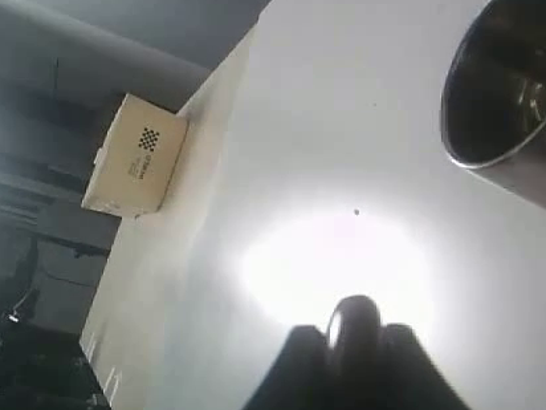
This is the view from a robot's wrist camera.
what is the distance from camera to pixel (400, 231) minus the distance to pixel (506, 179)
approx. 0.204 m

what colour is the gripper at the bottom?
black or very dark

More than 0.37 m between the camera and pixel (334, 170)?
yes

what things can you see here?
there's a cardboard box, a shiny metal container, a pale tabletop and the dark tip of a gripper.

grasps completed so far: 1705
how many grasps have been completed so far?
1705 grasps

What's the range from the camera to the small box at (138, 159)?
approx. 1.518 m

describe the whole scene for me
the view is tilted over a pale table with a bright patch of glare in the middle. a cardboard box sits near the far edge and a metal container is partly cut off on the right. the gripper pokes in at the bottom, and the background past the table is dark.

